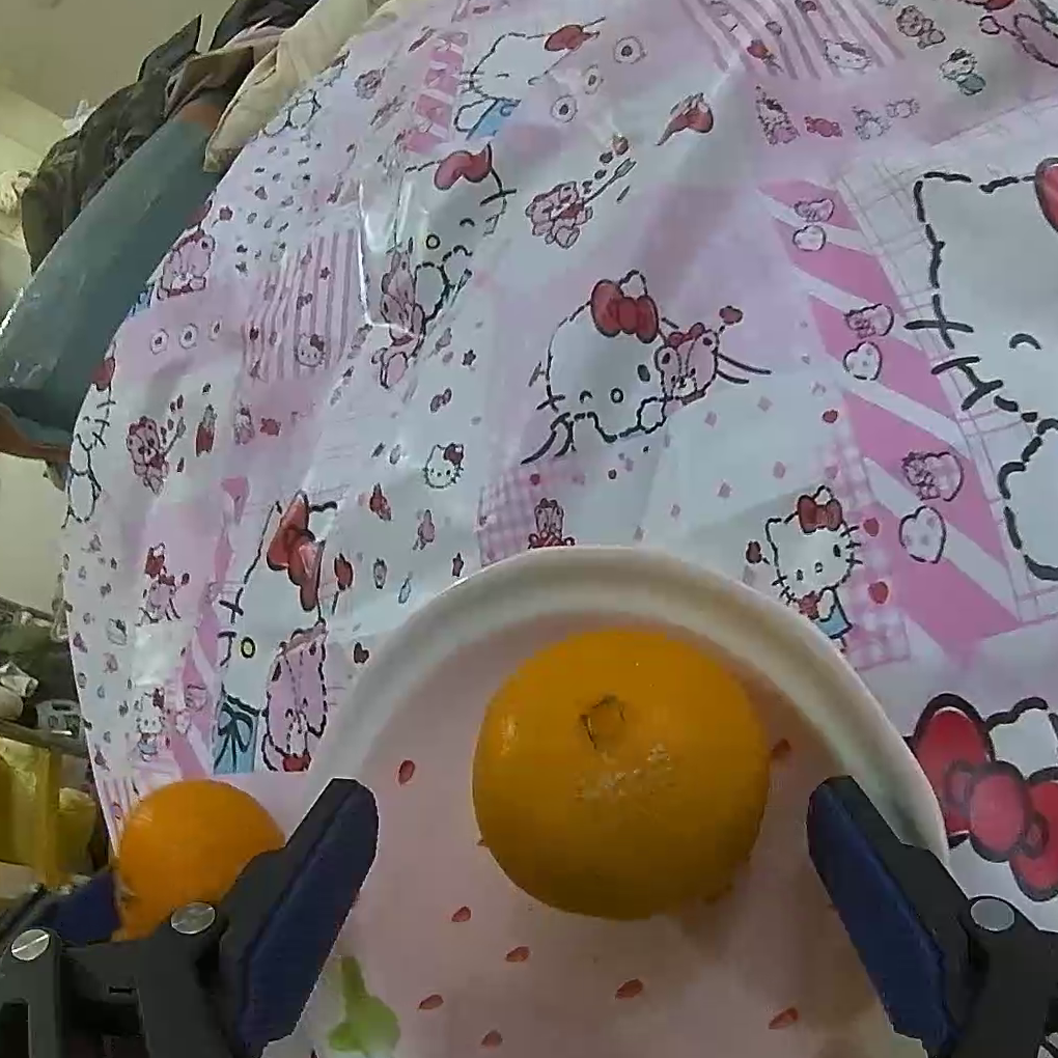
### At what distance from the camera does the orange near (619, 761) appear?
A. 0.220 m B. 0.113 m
B.

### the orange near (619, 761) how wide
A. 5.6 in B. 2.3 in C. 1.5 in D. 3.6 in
B.

